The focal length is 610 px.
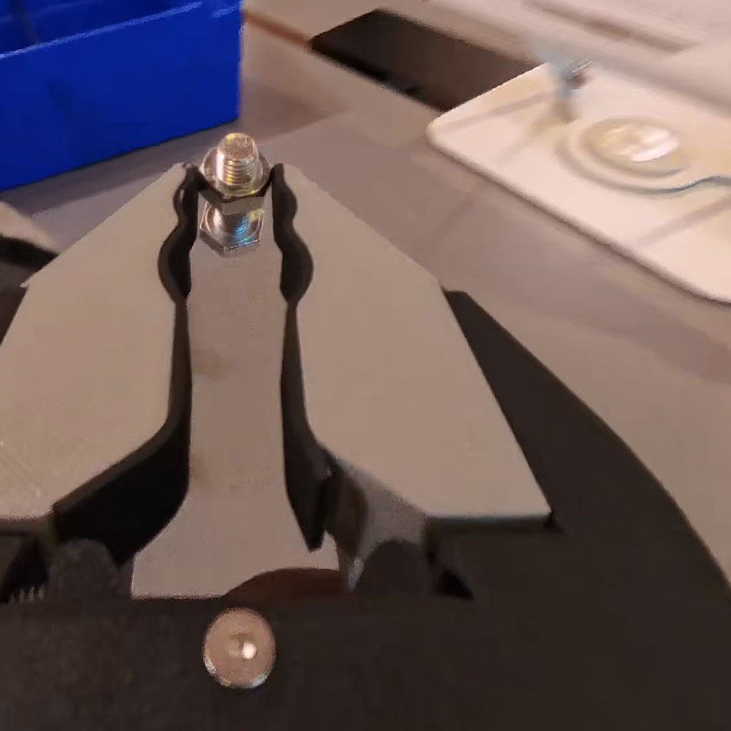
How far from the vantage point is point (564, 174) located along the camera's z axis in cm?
41.3

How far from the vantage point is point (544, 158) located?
0.422 meters

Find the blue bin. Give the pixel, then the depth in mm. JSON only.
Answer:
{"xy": [30, 85], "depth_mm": 325}

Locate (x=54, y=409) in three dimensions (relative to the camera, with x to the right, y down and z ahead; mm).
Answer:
(-38, 5, 72)

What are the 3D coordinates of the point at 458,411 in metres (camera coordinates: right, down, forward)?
(0.010, 0.004, 0.082)

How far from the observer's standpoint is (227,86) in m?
0.411

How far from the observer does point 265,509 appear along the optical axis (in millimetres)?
274

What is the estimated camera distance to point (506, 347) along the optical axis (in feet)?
0.301

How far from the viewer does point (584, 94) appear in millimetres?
464

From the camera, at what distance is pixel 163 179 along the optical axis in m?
0.113

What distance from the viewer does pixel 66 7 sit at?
448 mm
